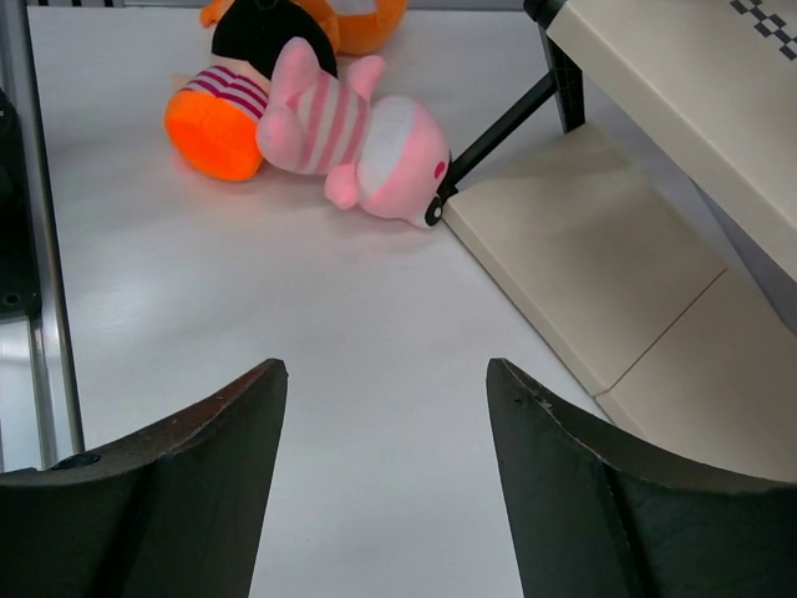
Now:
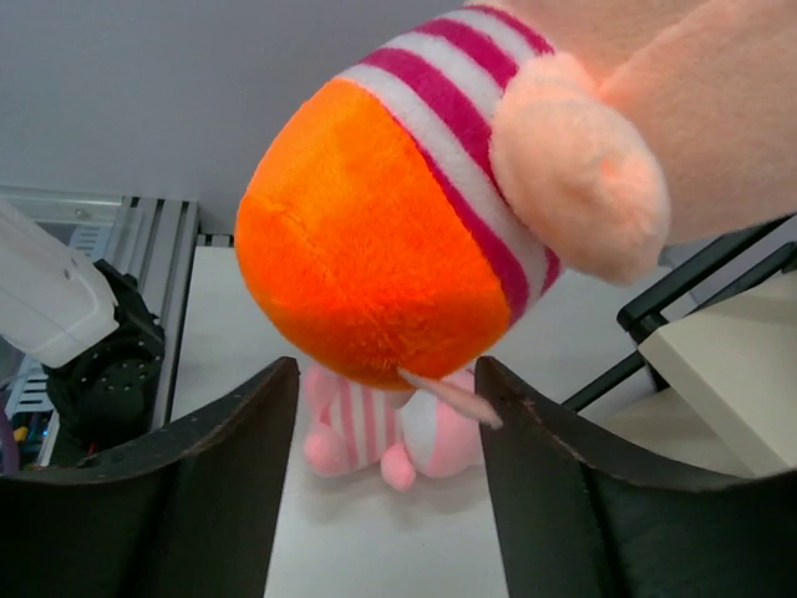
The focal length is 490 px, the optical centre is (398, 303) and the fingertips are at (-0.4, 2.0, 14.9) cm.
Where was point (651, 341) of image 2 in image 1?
[560, 20]
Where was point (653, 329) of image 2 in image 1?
[559, 6]
